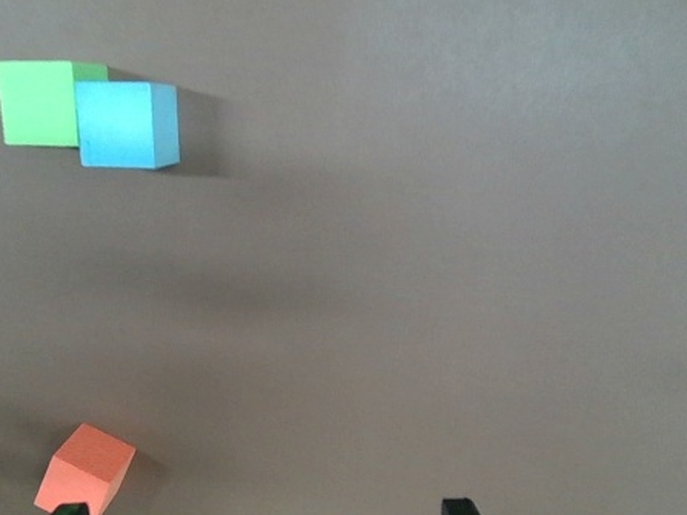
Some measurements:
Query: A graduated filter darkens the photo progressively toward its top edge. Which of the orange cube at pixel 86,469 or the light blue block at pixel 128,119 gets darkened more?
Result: The light blue block.
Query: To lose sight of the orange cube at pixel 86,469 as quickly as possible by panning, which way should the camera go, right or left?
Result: Right.
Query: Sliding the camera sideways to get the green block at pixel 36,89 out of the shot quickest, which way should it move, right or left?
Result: Right.
